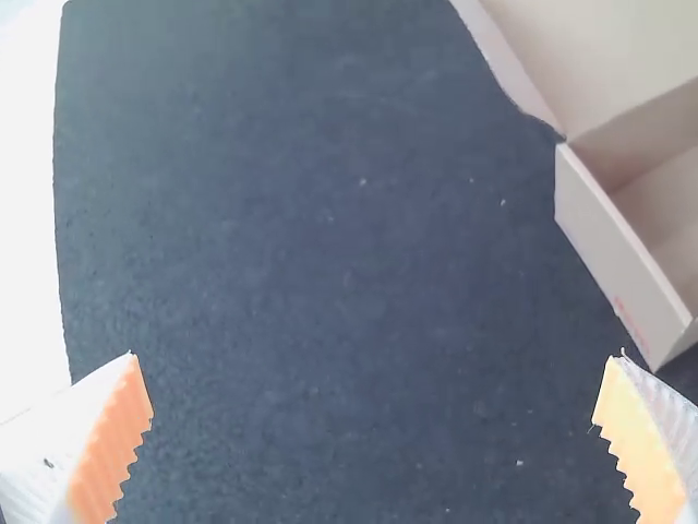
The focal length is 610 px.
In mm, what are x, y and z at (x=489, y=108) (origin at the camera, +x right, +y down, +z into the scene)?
(88, -127, 446)

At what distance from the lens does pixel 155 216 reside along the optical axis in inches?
18.93

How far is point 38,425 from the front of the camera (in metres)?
0.10

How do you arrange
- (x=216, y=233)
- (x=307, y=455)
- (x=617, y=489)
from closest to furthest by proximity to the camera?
(x=617, y=489) → (x=307, y=455) → (x=216, y=233)

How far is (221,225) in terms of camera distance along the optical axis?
1.504 ft

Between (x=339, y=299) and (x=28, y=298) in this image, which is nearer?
(x=339, y=299)

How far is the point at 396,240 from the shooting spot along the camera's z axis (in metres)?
0.42

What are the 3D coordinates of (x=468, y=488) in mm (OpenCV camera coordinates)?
(55, 129, 337)

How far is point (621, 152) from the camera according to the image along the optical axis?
0.34 metres

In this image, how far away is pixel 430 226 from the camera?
41.5 centimetres

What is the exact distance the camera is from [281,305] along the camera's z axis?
1.368 ft

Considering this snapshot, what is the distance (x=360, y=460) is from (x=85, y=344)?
0.25 metres

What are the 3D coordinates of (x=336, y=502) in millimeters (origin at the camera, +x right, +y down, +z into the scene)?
(-25, 143, 351)

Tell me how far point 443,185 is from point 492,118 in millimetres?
70

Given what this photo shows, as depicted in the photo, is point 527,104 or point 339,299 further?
point 339,299

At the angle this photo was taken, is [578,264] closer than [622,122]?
No

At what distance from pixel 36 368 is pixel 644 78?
528mm

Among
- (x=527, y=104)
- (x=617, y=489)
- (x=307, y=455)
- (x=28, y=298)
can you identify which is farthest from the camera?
(x=28, y=298)

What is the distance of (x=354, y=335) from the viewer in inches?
15.54

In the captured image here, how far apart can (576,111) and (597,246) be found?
0.08 meters

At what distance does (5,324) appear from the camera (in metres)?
0.49

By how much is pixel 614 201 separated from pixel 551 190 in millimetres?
47

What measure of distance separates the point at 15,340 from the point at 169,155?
0.23 meters
